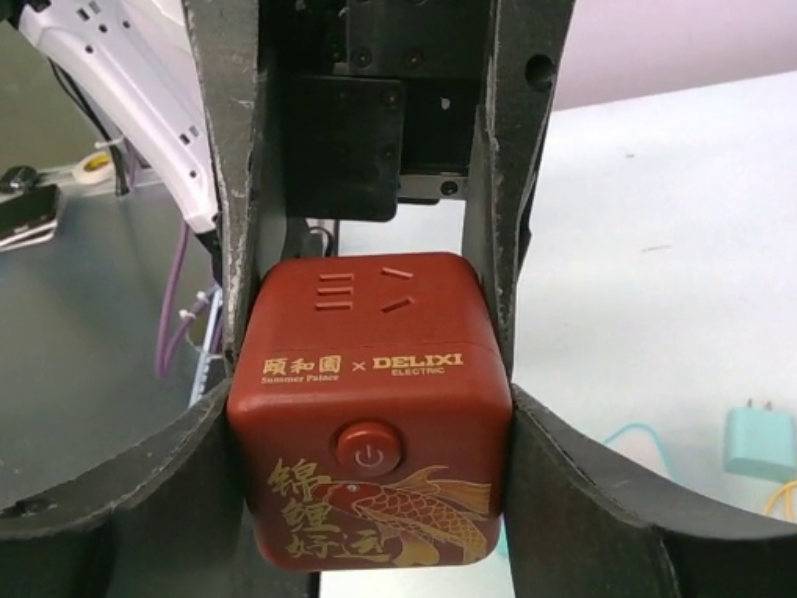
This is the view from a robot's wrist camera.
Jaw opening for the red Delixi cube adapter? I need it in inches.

2.1 inches

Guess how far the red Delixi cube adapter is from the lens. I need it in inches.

4.5 inches

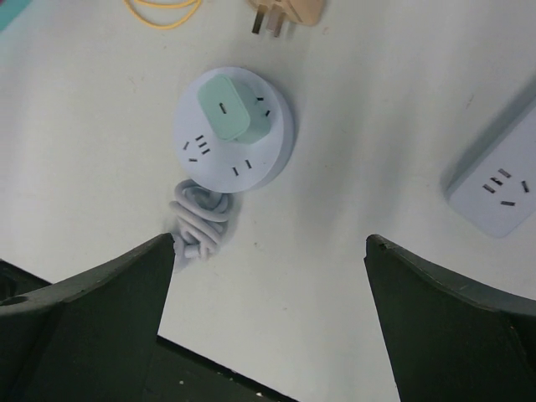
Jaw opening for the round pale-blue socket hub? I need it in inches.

4.0 inches

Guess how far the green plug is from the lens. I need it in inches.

8.5 inches

